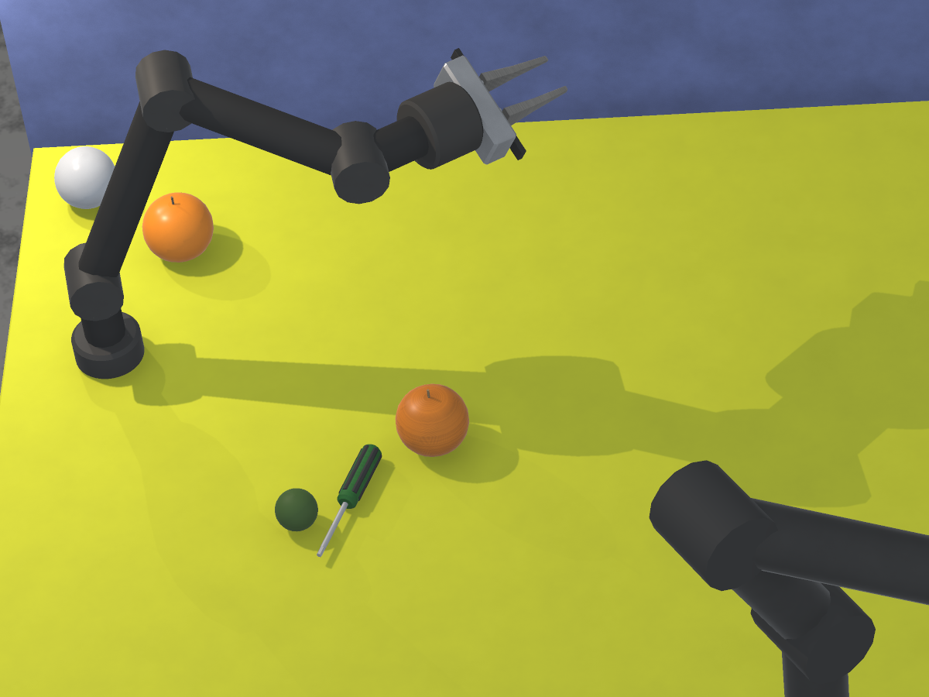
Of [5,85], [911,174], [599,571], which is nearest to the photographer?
[599,571]

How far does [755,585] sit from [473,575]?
0.528 meters

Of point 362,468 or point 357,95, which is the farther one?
point 357,95

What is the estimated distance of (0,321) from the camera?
5580mm

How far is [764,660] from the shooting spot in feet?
13.220

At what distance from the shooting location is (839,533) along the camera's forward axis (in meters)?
3.628

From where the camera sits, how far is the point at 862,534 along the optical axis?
363.6 centimetres

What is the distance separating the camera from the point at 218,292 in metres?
4.440

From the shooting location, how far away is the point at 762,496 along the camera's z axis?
417.2 centimetres

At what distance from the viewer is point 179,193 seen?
4457 mm

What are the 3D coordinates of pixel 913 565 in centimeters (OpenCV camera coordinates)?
(38.6, 18.6, 363.9)

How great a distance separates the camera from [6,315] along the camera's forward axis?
18.326ft

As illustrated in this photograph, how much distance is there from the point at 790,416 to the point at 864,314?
157mm

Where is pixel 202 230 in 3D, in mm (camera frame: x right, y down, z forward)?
(-274, -124, 4439)

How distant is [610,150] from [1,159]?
4.884ft

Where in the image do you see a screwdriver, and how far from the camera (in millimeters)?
(354, 485), 4205 millimeters

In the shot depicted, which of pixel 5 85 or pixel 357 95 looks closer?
pixel 357 95

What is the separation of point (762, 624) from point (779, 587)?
0.408 feet
